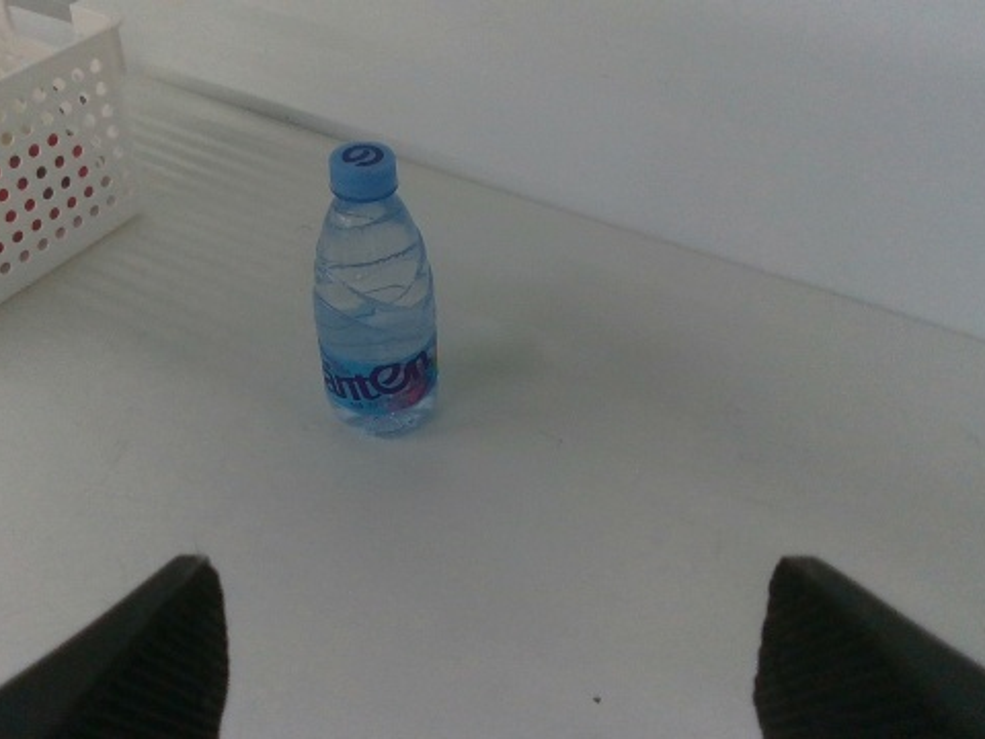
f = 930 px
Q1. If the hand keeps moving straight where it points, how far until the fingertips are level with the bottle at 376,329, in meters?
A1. roughly 0.347 meters

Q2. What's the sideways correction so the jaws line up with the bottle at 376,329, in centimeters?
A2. left: 4.4 centimeters

